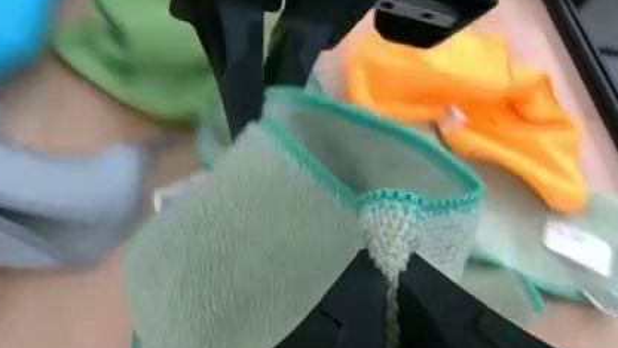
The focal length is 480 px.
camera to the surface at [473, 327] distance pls The surface at [473, 327] sits about 66 millimeters away.
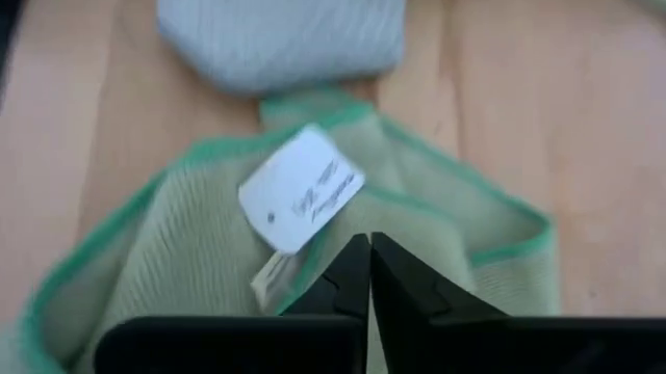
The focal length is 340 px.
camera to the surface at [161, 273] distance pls The surface at [161, 273] sits about 121 millimeters away.
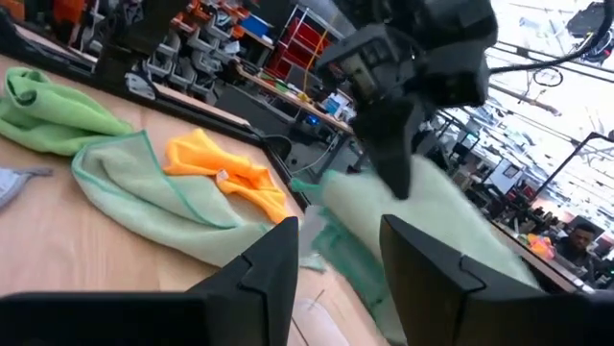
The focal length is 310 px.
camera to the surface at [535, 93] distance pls The surface at [535, 93] sits about 4297 millimeters away.
